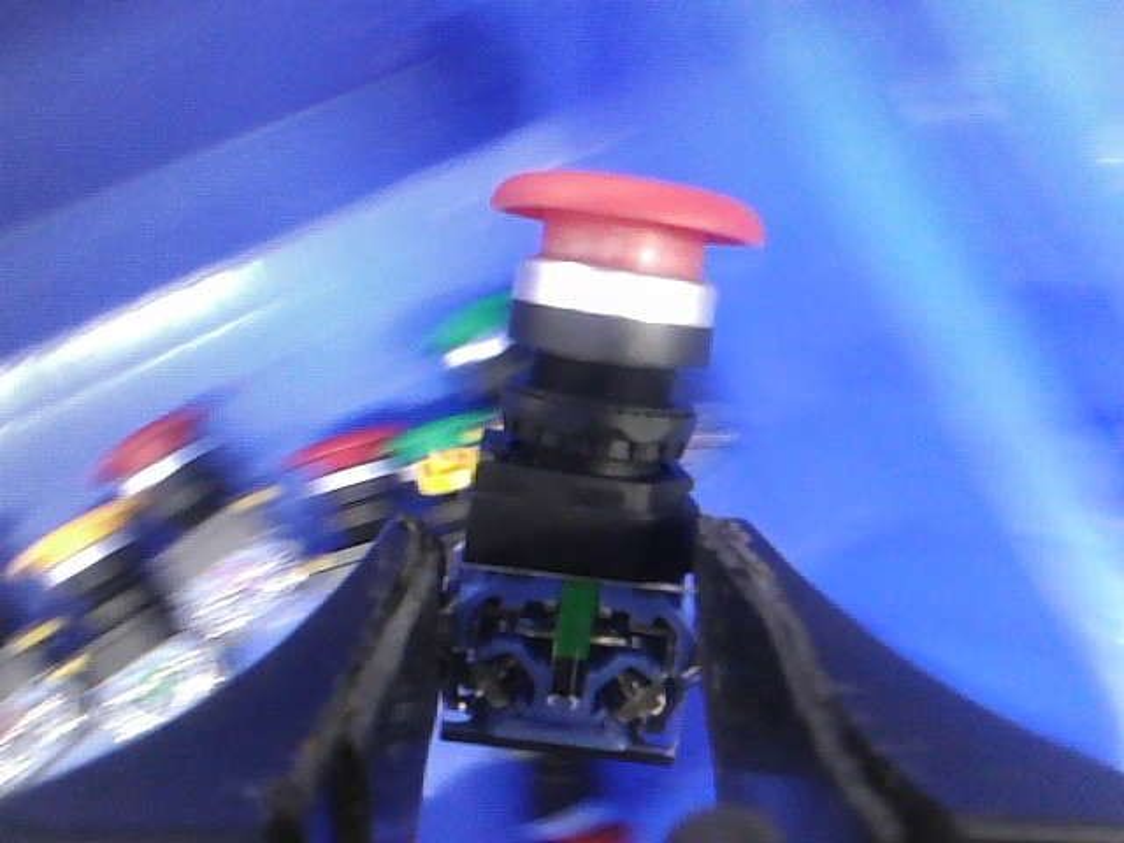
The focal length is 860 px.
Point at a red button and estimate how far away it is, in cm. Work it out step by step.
Pixel: (606, 220)
Edge pixels: (491, 203), (762, 244)
Size in the image = sqrt((762 - 491)^2 + (244 - 203)^2) = 274 px
Actual size ≈ 3.6 cm
Depth = focal length * actual size / size in the image = 860 * 3.6 / 274 = 11.3 cm
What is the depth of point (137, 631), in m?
0.29
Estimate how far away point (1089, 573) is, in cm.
19.0
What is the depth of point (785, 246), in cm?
22.1
